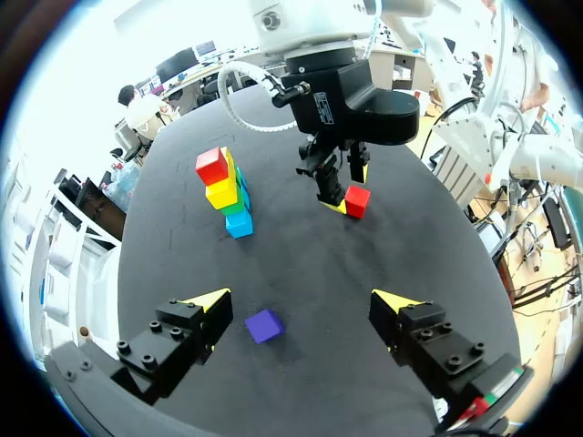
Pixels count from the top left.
Query: Can you measure the purple cube @ x=265, y=324 to the spot at pixel x=293, y=226 in mm? Just the number.
Result: 140
Query: The purple cube @ x=265, y=324 and the spot at pixel x=293, y=226: how much farther off is the second one in mm? Just the number.
Result: 91
Query: So how far away from us is the spot at pixel x=271, y=360 in this picture in mm? Just the number.
Result: 182
Query: Find the distance between the spot at pixel x=334, y=274 and the camera. In mm, please. Just the number.
Result: 229
